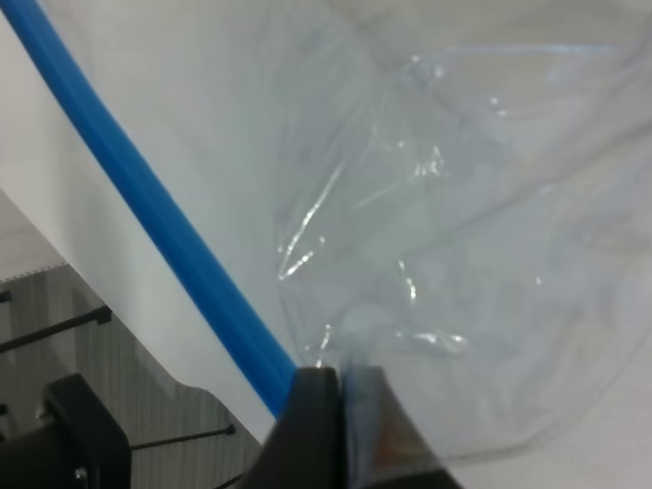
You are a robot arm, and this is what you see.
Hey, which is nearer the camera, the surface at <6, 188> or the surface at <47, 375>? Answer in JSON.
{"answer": "surface at <6, 188>"}
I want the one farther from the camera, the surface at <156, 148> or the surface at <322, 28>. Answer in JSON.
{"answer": "surface at <156, 148>"}
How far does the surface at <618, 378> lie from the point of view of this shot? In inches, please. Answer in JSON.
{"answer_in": 9.5}
